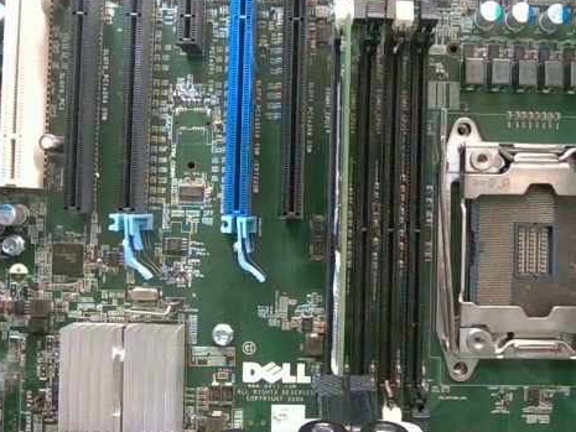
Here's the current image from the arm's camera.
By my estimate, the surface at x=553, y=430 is 187 millimeters from the camera.
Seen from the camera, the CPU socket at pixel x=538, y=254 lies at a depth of 186 millimeters.
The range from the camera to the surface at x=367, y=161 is 190 millimeters.
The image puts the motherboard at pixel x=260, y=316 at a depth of 193 millimeters.
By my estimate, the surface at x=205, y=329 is 194 millimeters from the camera.
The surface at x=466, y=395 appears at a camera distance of 189 millimeters.
